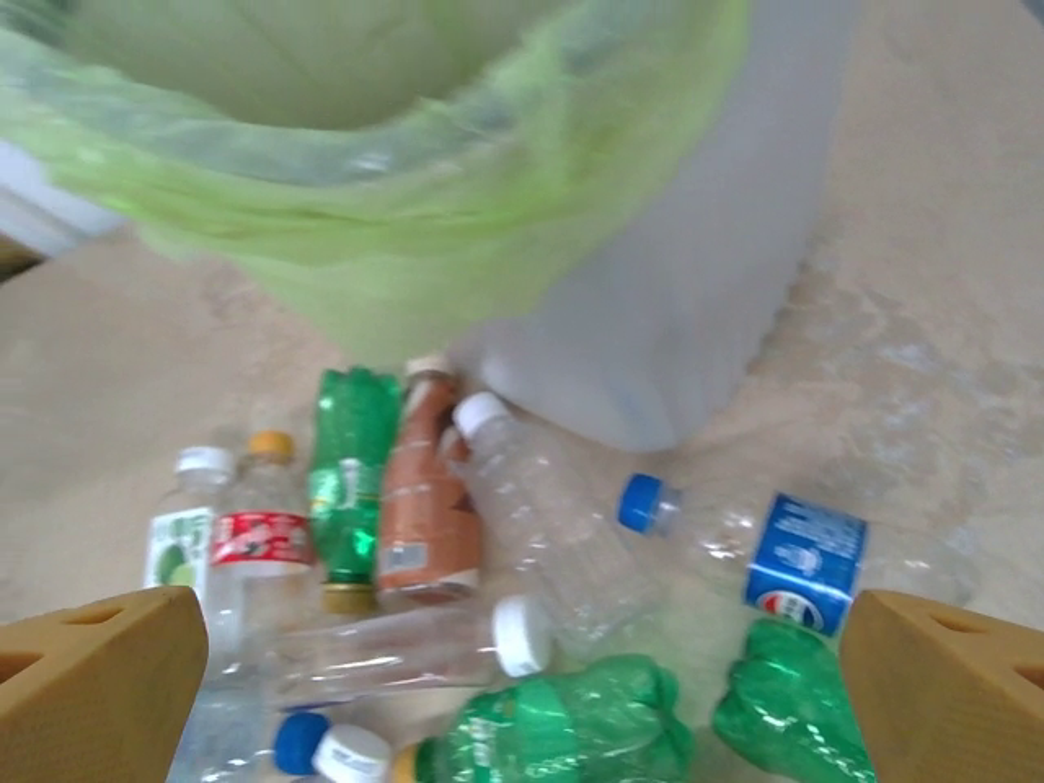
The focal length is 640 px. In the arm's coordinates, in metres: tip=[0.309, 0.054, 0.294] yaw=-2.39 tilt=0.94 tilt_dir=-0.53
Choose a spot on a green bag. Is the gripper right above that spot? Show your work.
Green bag: pixel (263, 131)
Spot straight below the gripper: (719, 659)
Error right in the picture ≈ -0.046 m
Error up in the picture ≈ 0.090 m
Picture right, in the arm's axes = (cos(yaw), sin(yaw)) = (cos(-2.39), sin(-2.39)) = (-0.731, -0.683)
Picture up, in the arm's axes = (-sin(yaw), cos(yaw)) = (0.683, -0.731)
Move = error right × picture right + error up × picture up = -0.046 × (-0.731, -0.683) + 0.090 × (0.683, -0.731) = (0.095, -0.034) m
Target = tip + move = (0.309, 0.054) + (0.095, -0.034) = (0.404, 0.020) m
Distance to move = √(0.095² + (-0.034)²) = 0.101 m
Lined up (within 0.02 m)? 0.101 ≥ 0.02, so no
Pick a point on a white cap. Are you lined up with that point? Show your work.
White cap: pixel (519, 620)
Spot straight below the gripper: (719, 659)
Error right in the picture ≈ -0.092 m
Error up in the picture ≈ 0.017 m
Picture right, in the arm's axes = (cos(yaw), sin(yaw)) = (cos(-2.39), sin(-2.39)) = (-0.731, -0.683)
Picture up, in the arm's axes = (-sin(yaw), cos(yaw)) = (0.683, -0.731)
Move = error right × picture right + error up × picture up = -0.092 × (-0.731, -0.683) + 0.017 × (0.683, -0.731) = (0.079, 0.050) m
Target = tip + move = (0.309, 0.054) + (0.079, 0.050) = (0.388, 0.104) m
Distance to move = √(0.079² + 0.050²) = 0.093 m
Lined up (within 0.02 m)? 0.093 ≥ 0.02, so no
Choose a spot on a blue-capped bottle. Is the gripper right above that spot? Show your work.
Blue-capped bottle: pixel (795, 558)
Spot straight below the gripper: (719, 659)
Error right in the picture ≈ 0.042 m
Error up in the picture ≈ 0.041 m
Picture right, in the arm's axes = (cos(yaw), sin(yaw)) = (cos(-2.39), sin(-2.39)) = (-0.731, -0.683)
Picture up, in the arm's axes = (-sin(yaw), cos(yaw)) = (0.683, -0.731)
Move = error right × picture right + error up × picture up = 0.042 × (-0.731, -0.683) + 0.041 × (0.683, -0.731) = (-0.003, -0.059) m
Target = tip + move = (0.309, 0.054) + (-0.003, -0.059) = (0.306, -0.005) m
Distance to move = √((-0.003)² + (-0.059)²) = 0.059 m
Lined up (within 0.02 m)? 0.059 ≥ 0.02, so no
